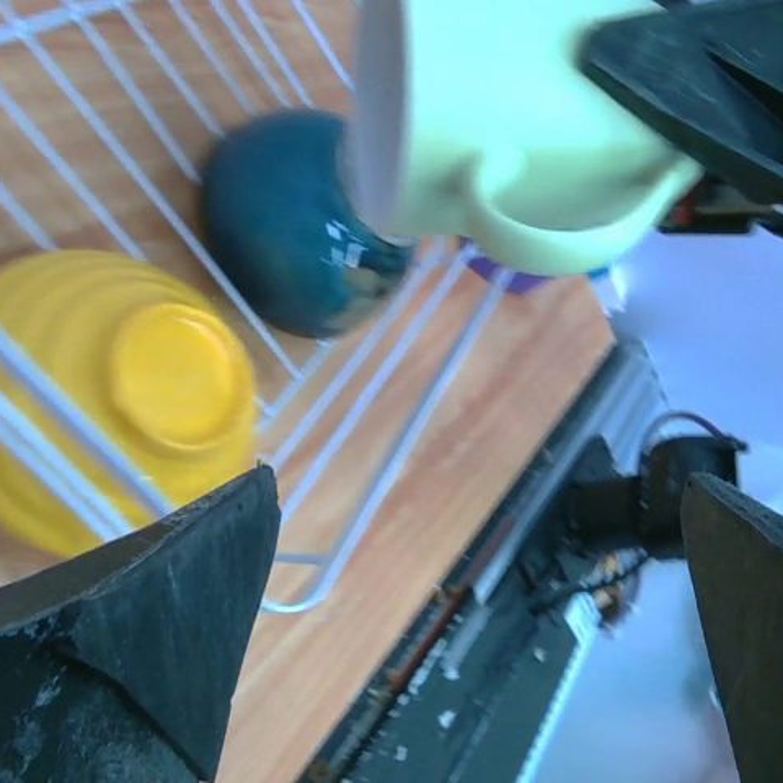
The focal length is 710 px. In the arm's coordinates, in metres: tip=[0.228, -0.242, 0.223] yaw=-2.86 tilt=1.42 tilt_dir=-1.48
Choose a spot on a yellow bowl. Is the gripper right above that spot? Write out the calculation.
Yellow bowl: pixel (115, 327)
Going straight down, the gripper lands at: (47, 586)
Gap right in the image ~ -0.028 m (measured parallel to the ground, though from here the point appears right of the landing spot)
Gap up in the image ~ 0.077 m
Image right, in the arm's axes = (cos(yaw), sin(yaw)) = (cos(-2.86), sin(-2.86)) = (-0.961, -0.278)
Image up, in the arm's axes = (-sin(yaw), cos(yaw)) = (0.278, -0.961)
Move = gap right * image right + gap up * image up = -0.028 * (-0.961, -0.278) + 0.077 * (0.278, -0.961) = (0.048, -0.066) m
Goal = tip + move = (0.228, -0.242) + (0.048, -0.066) = (0.276, -0.308) m
Distance to move = sqrt(0.048**2 + (-0.066)**2) = 0.082 m
Lined up (within 0.02 m)? 0.082 >= 0.02, so no
